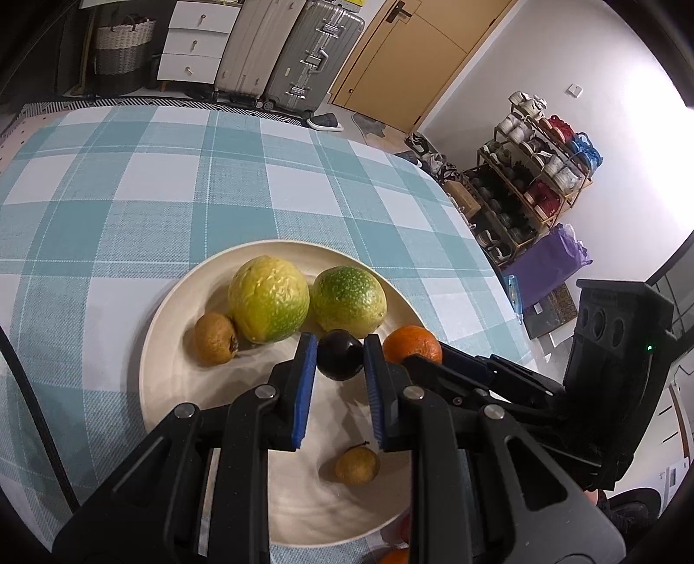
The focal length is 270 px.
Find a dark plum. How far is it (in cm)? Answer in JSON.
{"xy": [341, 360], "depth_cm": 12.2}
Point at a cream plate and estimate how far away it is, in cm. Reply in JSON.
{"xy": [174, 304], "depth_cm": 12.4}
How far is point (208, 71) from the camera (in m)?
0.976
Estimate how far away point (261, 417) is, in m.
0.071
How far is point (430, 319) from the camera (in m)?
0.250
